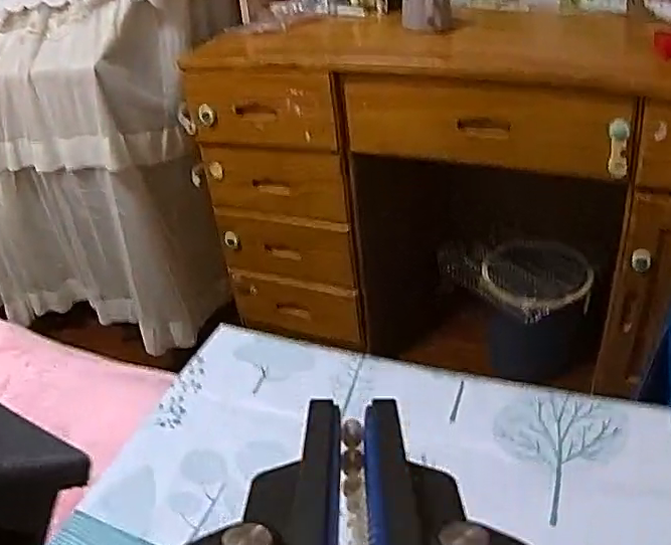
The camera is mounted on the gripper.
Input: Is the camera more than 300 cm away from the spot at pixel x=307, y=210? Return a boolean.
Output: false
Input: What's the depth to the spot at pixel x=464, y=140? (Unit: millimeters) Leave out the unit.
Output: 970
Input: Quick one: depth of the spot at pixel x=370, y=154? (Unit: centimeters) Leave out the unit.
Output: 106.1
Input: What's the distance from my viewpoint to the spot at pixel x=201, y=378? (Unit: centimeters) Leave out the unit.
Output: 50.1
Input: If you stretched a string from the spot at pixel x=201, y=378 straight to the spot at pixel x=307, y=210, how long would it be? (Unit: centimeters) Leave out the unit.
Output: 72.6
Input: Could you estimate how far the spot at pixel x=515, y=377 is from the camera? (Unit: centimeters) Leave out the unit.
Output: 125.1
